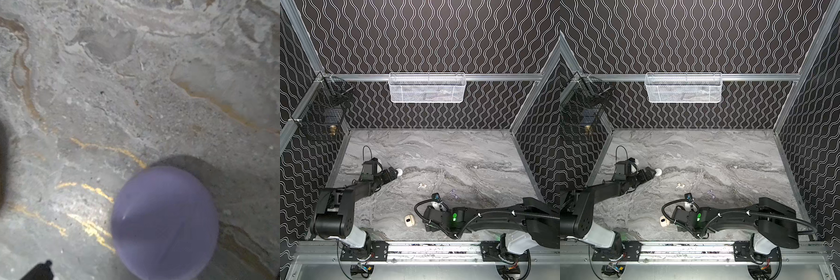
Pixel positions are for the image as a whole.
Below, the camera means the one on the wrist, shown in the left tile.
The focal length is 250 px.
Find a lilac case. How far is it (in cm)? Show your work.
Pixel: (165, 225)
Opposite edges: (124, 185), (205, 267)
Size in pixels = sqrt((205 - 124)^2 + (267 - 185)^2) = 115 px
True size: about 4.9 cm
Depth = focal length * true size / size in pixels = 250 * 4.9 / 115 = 10.7 cm
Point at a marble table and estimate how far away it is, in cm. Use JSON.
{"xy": [248, 72], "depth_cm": 12.3}
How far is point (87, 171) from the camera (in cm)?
13.3
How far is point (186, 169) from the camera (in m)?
0.127
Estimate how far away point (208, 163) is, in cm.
12.5
